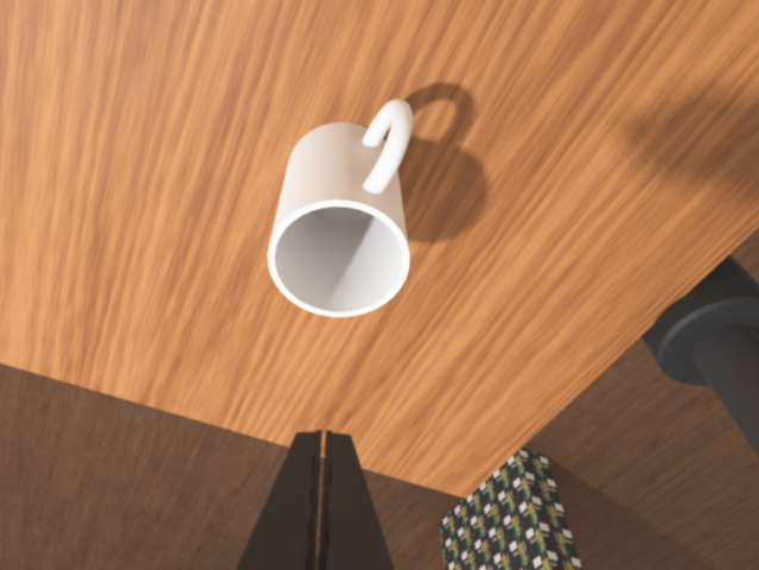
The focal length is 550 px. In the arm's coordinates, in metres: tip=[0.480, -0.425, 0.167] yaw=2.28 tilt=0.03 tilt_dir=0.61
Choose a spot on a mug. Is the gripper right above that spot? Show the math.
Mug: pixel (344, 240)
Spot straight below the gripper: (344, 68)
Offset right in the image ≈ 0.006 m
Offset up in the image ≈ -0.097 m
Image right, in the arm's axes = (cos(yaw), sin(yaw)) = (cos(2.28), sin(2.28)) = (-0.651, 0.759)
Image up, in the arm's axes = (-sin(yaw), cos(yaw)) = (-0.759, -0.651)
Move = offset right × image right + offset up × image up = 0.006 × (-0.651, 0.759) + (-0.097) × (-0.759, -0.651) = (0.070, 0.068) m
Goal = tip + move = (0.480, -0.425) + (0.070, 0.068) = (0.550, -0.357) m
Length of the move = √(0.070² + 0.068²) = 0.098 m
Lined up (within 0.02 m)? 0.098 ≥ 0.02, so no
